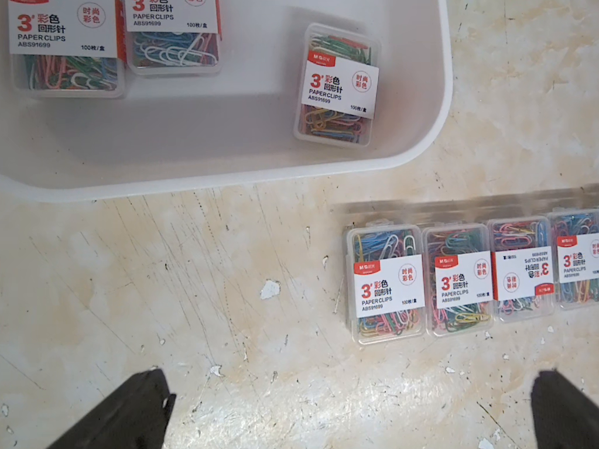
Query: Please compute the straight-line distance between the point at [95, 13] and the white storage box located at [438, 20].
Result: 0.188 metres
Query: How far is the white storage box located at [438, 20] from me, looking through this camera?
Result: 0.209 metres
Query: How far does the table located at [243, 400] sit from the point at [586, 222]?
Result: 0.273 metres
Query: At what distance from the camera does the table located at [243, 400] appear?
Result: 0.267 metres
